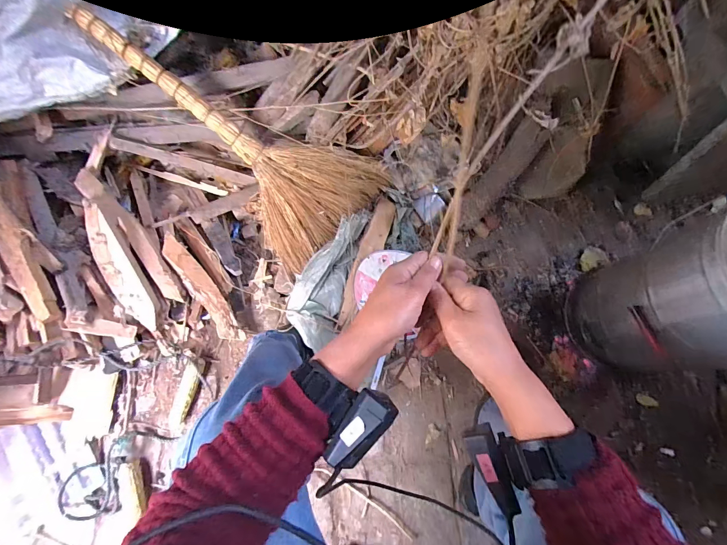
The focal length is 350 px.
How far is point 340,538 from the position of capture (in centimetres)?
72.6

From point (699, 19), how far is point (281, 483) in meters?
1.188

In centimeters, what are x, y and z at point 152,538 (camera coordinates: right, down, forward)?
(-14.6, 18.4, 24.0)

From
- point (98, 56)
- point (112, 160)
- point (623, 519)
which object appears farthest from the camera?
point (112, 160)

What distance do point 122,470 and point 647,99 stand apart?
1512mm

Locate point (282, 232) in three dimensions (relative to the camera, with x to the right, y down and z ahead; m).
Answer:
(-0.201, -0.099, 0.853)

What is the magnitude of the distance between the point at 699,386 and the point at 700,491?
20.8 centimetres

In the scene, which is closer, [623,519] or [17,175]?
[623,519]

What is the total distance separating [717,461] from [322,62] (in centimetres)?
117.4

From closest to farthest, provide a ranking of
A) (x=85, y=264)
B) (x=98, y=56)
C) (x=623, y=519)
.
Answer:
(x=623, y=519), (x=98, y=56), (x=85, y=264)

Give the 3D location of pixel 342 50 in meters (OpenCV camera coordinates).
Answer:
(-0.047, -0.477, 0.734)

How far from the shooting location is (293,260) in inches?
34.35

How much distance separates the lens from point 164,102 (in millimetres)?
826

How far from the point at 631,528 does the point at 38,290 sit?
99.1 cm

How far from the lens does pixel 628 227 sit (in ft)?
2.928

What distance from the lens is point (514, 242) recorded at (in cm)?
91.5

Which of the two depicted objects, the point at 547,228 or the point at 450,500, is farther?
the point at 547,228

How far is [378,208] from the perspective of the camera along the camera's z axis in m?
0.889

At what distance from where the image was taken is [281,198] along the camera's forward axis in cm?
82.0

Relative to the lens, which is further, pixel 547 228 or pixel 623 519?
pixel 547 228

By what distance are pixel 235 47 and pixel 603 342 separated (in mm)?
1149

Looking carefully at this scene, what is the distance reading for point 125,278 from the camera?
79.9cm

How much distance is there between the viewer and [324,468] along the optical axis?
76.3 cm
